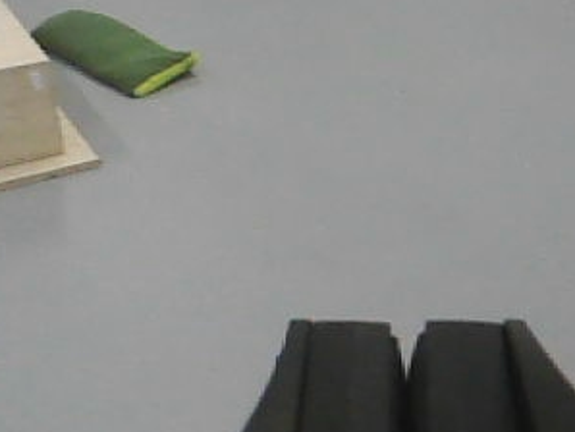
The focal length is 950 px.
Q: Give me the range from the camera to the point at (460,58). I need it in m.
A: Depth: 2.488 meters.
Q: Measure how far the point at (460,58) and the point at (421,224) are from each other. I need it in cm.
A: approx 84.0 centimeters
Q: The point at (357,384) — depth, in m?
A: 0.129 meters or so.
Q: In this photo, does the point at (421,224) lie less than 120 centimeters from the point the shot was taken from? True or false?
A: false
